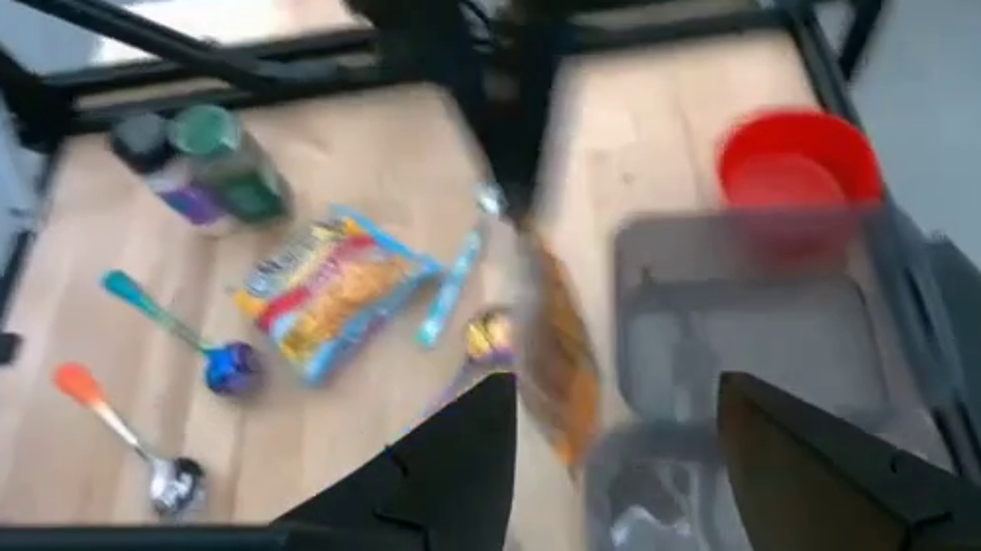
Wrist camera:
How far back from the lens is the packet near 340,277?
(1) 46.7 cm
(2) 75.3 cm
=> (1) 46.7 cm
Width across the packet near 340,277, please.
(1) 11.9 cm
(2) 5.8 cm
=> (1) 11.9 cm
